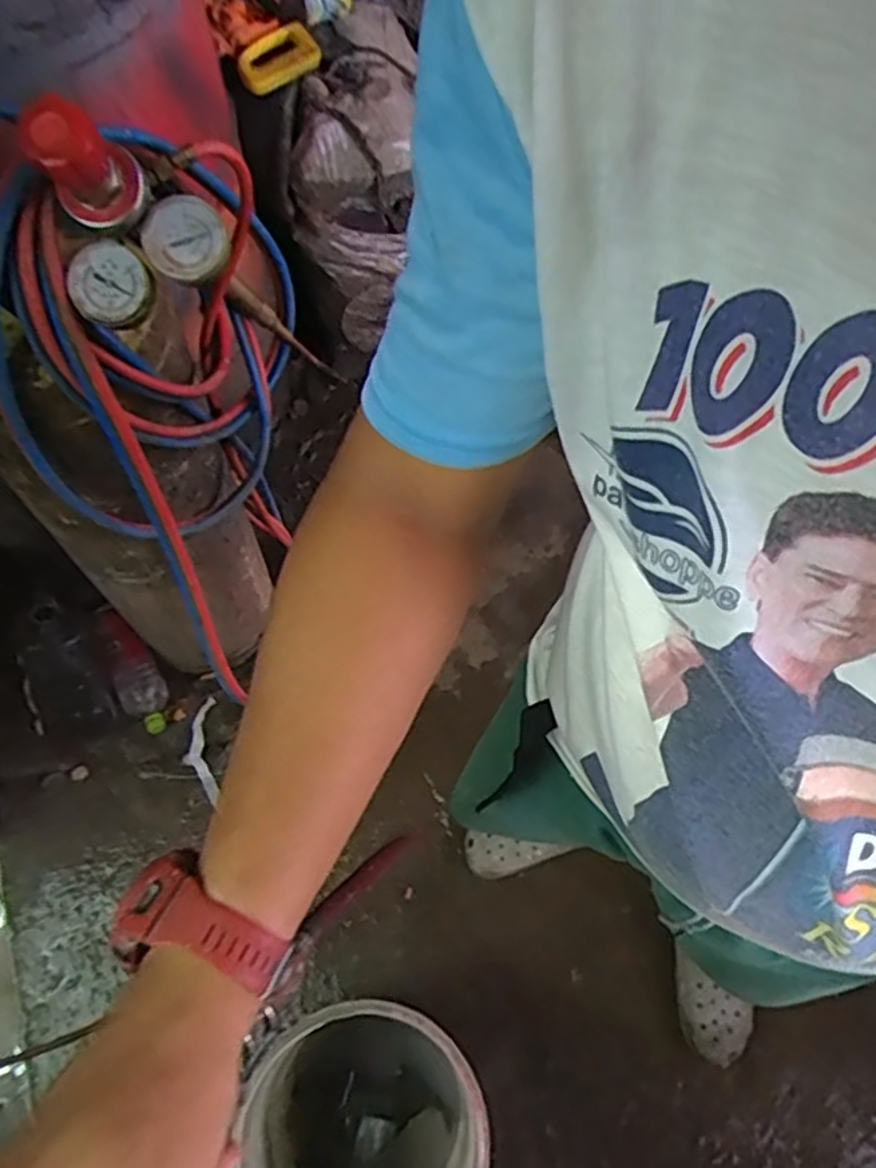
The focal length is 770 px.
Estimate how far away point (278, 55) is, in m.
1.18
